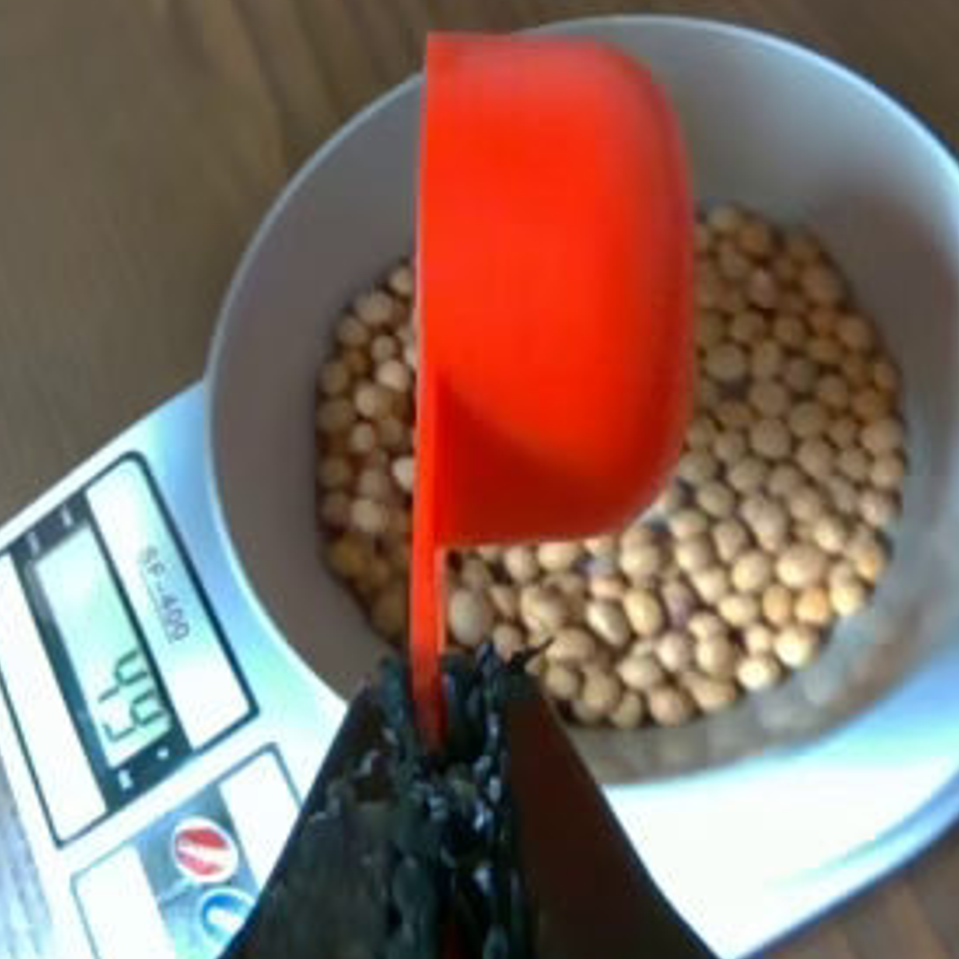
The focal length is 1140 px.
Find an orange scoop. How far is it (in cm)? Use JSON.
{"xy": [554, 183], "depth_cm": 12.4}
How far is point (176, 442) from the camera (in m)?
0.254
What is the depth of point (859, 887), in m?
0.187
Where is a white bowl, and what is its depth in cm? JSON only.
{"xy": [803, 145], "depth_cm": 18.2}
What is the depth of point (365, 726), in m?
0.089
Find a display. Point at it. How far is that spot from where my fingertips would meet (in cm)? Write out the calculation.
Where the fingertips would meet: pixel (413, 789), depth ≈ 9.5 cm
Display: pixel (127, 708), depth ≈ 24.0 cm
Forward = object depth - fingertip depth = 24.0 - 9.5 = 14.5 cm
Right of the fingertips ≈ -6.1 cm
Down from the fingertips ≈ 3.7 cm
Total distance = √(forward² + right² + down²) = √(14.5² + (-6.1)² + 3.7²) = 16.2 cm
